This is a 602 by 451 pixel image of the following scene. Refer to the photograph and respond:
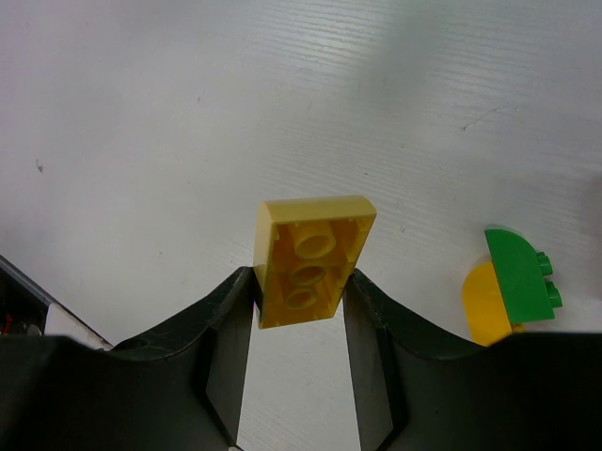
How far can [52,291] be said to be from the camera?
0.430 metres

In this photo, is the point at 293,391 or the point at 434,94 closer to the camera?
the point at 434,94

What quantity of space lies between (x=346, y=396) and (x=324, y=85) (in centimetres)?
21.5

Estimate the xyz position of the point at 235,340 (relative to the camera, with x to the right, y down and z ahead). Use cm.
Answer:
(-1.7, 3.3, 10.4)

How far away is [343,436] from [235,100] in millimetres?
260

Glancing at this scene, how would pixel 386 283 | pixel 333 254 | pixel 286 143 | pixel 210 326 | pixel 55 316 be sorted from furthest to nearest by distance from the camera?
1. pixel 55 316
2. pixel 286 143
3. pixel 386 283
4. pixel 333 254
5. pixel 210 326

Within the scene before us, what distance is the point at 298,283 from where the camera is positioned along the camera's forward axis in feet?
0.408

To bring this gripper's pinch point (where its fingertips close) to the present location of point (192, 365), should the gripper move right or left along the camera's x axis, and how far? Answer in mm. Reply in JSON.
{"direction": "left", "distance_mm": 19}

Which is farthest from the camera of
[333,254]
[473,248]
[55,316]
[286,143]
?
[55,316]

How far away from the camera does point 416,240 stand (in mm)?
228

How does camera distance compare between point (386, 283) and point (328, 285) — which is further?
point (386, 283)

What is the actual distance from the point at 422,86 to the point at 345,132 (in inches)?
2.13

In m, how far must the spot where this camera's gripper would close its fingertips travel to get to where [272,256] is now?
0.039

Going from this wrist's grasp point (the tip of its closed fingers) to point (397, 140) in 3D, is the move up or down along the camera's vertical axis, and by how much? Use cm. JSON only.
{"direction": "up", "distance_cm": 7.3}

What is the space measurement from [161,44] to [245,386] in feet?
0.984

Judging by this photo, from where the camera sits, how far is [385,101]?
0.760 feet

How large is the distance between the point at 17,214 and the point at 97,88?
21.5 cm

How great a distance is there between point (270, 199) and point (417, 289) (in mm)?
121

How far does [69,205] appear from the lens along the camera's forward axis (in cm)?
40.2

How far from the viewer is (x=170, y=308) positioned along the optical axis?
0.335m

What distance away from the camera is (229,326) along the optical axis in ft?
0.314

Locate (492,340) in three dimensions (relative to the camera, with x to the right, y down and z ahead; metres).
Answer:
(0.096, 0.058, 0.182)

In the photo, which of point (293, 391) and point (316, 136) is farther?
point (293, 391)

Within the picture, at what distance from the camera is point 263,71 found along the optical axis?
27.3cm

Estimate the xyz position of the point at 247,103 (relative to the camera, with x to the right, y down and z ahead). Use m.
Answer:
(-0.038, -0.091, 0.281)

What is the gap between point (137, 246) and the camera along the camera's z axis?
35.2 cm

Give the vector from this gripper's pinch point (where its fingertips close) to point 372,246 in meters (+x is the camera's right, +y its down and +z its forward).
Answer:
(0.048, -0.006, 0.092)
